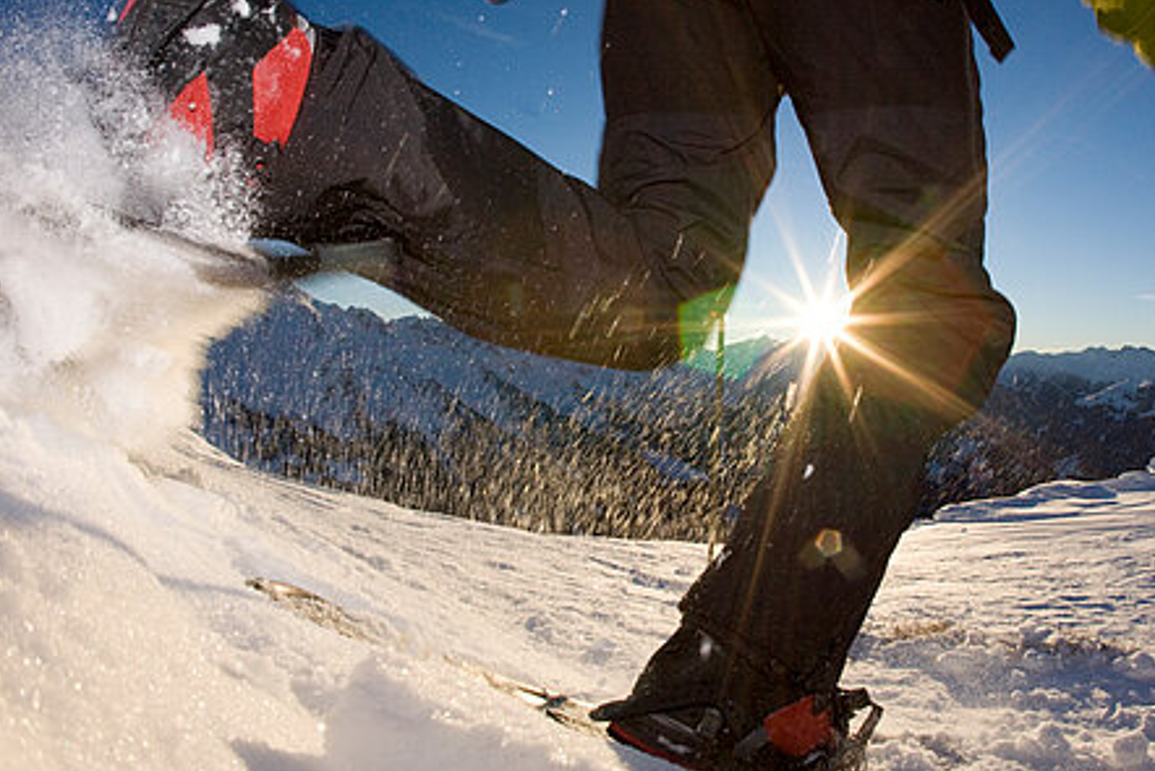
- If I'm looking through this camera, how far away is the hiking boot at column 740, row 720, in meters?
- 1.08 meters
